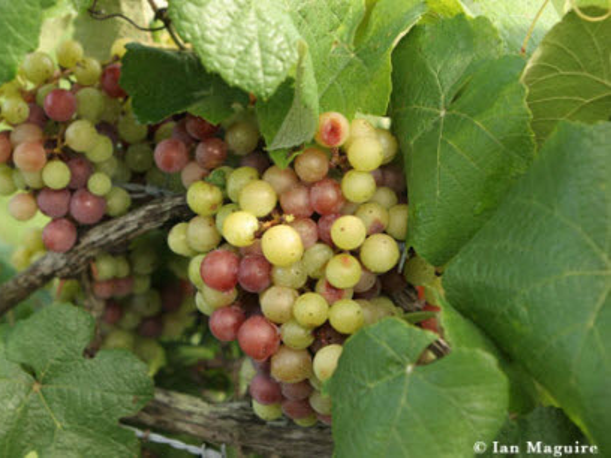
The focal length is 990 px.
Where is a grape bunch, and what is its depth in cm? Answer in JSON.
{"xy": [289, 247], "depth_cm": 47.0}
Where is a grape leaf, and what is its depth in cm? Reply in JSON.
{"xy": [458, 129], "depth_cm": 46.9}
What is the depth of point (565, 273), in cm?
41.9
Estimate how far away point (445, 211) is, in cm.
46.8
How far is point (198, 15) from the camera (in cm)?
41.5
